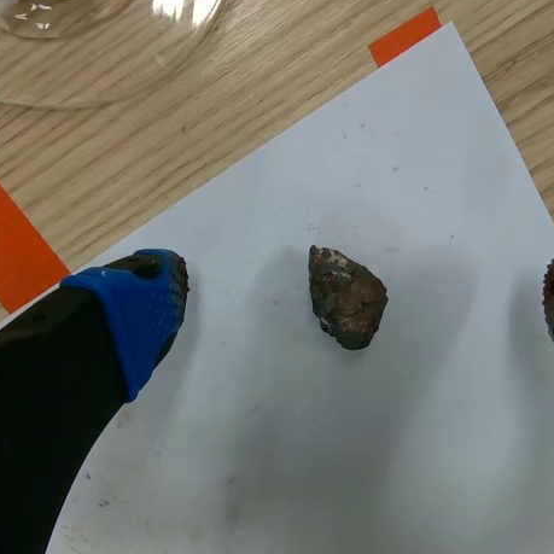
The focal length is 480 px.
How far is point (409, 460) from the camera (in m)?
0.144
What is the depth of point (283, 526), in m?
0.145
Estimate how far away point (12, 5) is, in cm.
10.8
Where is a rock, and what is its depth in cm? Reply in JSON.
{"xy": [347, 296], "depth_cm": 11.1}
